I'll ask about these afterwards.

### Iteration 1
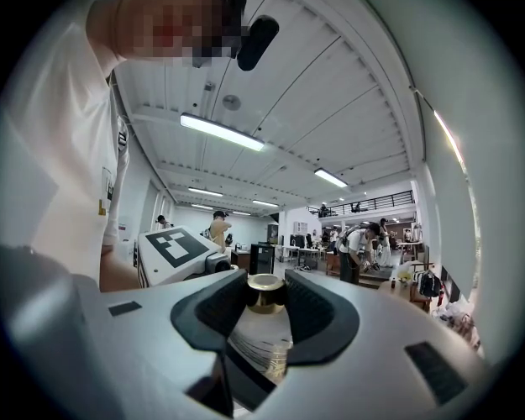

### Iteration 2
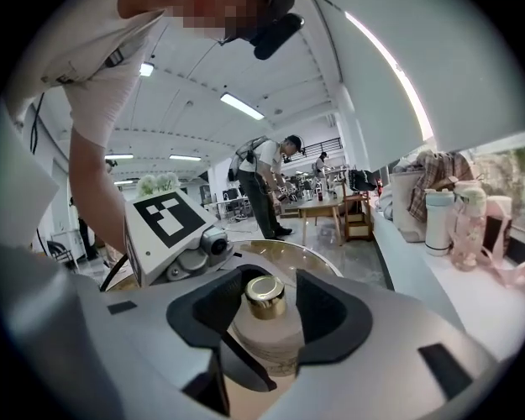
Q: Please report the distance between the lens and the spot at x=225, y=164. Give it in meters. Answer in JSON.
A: {"result_m": 4.94}
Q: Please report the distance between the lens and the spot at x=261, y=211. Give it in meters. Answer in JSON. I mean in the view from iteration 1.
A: {"result_m": 5.71}
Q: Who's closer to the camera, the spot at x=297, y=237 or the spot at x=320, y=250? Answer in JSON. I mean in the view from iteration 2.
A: {"result": "spot at x=320, y=250"}
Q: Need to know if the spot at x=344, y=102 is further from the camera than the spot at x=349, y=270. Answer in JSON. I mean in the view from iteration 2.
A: {"result": true}
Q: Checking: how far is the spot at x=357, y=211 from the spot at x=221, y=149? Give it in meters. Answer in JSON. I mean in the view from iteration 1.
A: {"result_m": 5.46}
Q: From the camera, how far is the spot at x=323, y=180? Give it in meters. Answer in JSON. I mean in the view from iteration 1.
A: {"result_m": 3.44}
